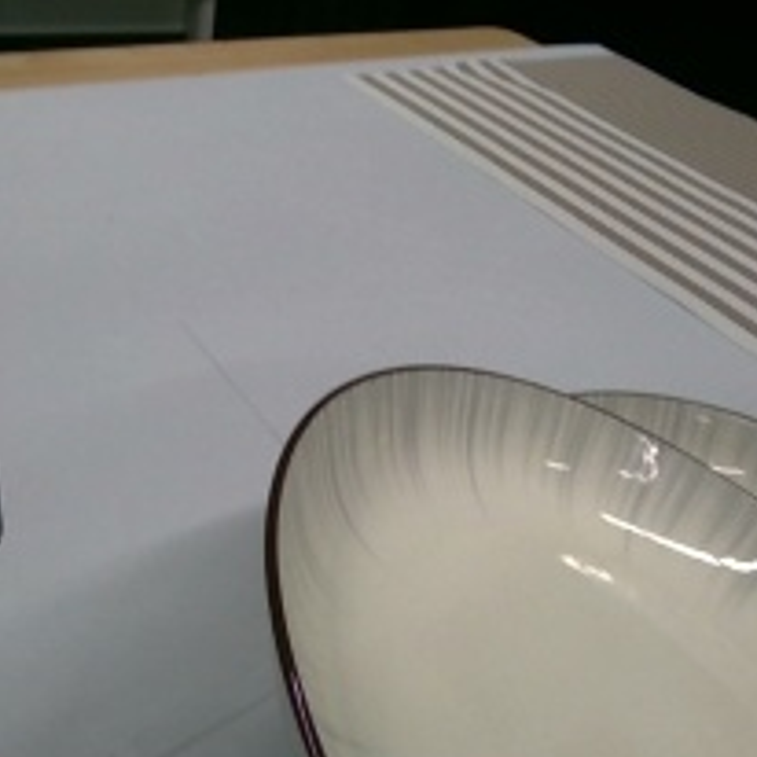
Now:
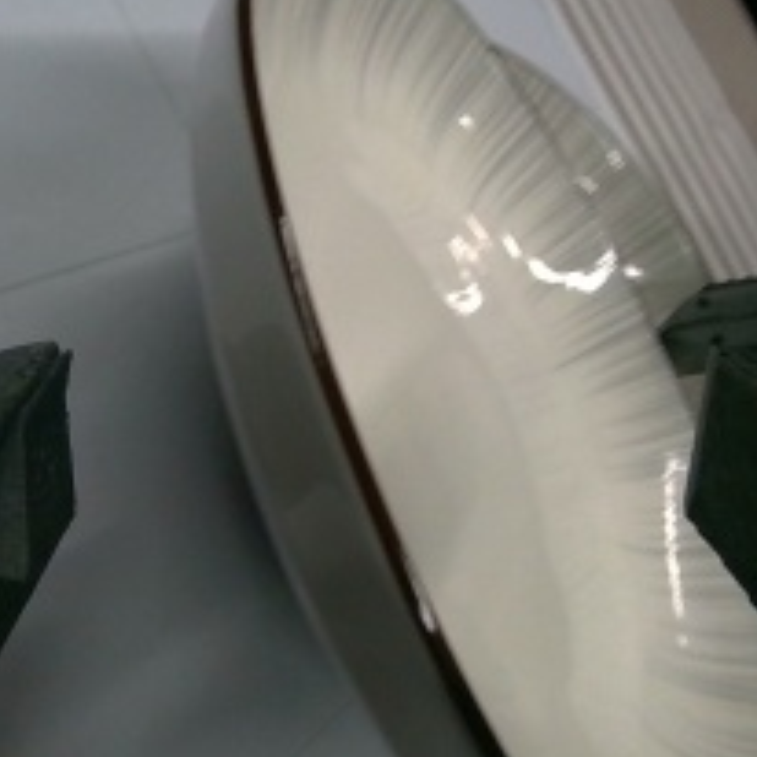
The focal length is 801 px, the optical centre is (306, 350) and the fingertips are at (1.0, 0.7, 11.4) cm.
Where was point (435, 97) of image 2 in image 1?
[552, 455]
